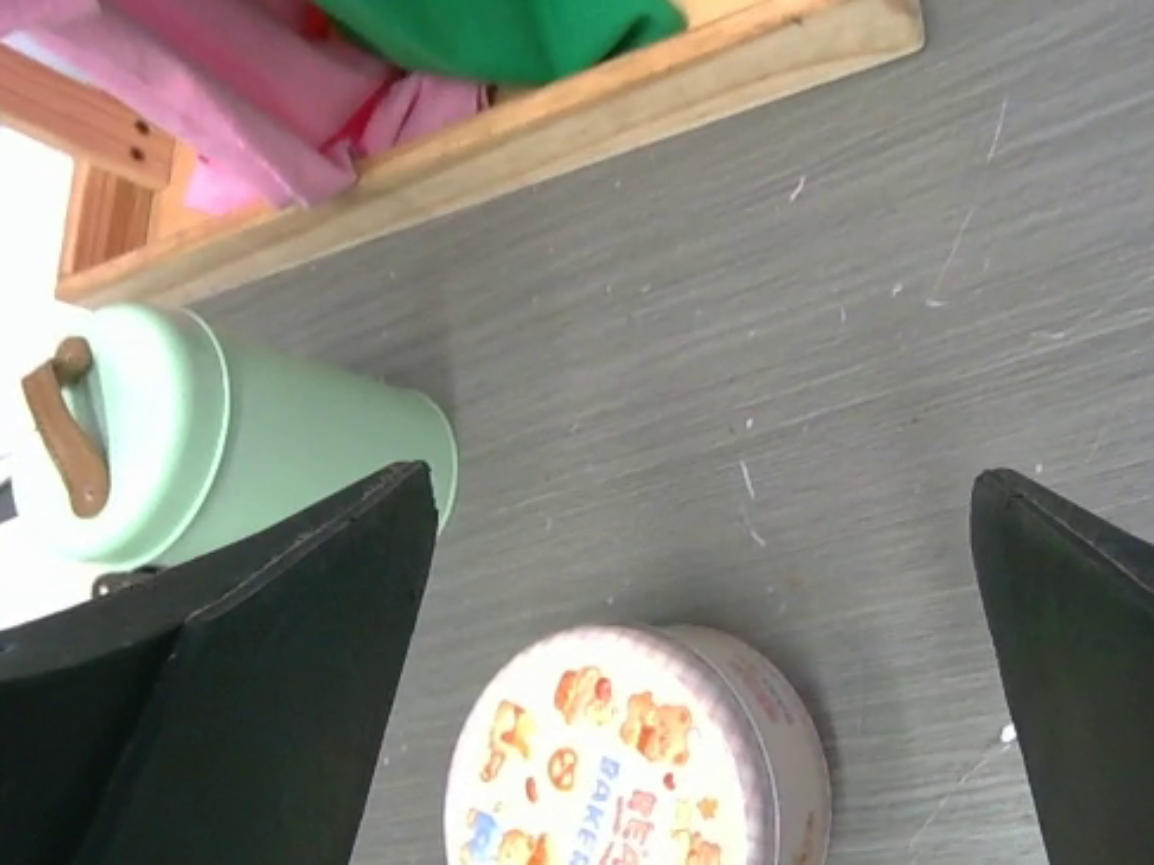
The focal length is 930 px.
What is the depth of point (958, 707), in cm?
34.9
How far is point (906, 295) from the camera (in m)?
0.40
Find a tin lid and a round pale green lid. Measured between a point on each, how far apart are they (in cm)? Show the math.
Tin lid: at (612, 809), depth ≈ 32.5 cm
Round pale green lid: at (152, 399), depth ≈ 35.2 cm
Gap across the image ≈ 22.9 cm
Depth gap = 35.2 - 32.5 = 2.7 cm
Total distance = √(gap across the image² + depth gap²) = √(22.9² + 2.7²) = 23.1 cm
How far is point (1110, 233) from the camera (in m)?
0.37
